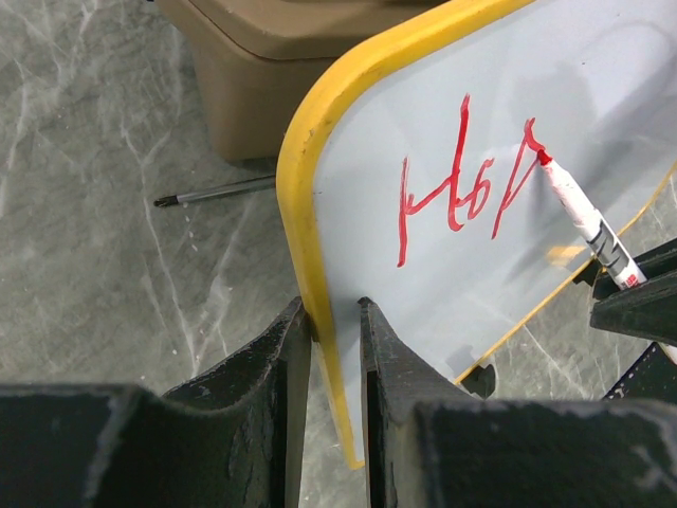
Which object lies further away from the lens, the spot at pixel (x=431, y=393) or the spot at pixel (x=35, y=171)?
the spot at pixel (x=35, y=171)
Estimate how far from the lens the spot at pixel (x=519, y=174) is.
approximately 16 cm
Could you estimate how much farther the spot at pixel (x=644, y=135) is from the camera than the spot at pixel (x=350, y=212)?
approximately 13 cm
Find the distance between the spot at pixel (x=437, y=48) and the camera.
approximately 9 cm
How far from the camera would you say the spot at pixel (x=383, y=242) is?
approximately 13 cm
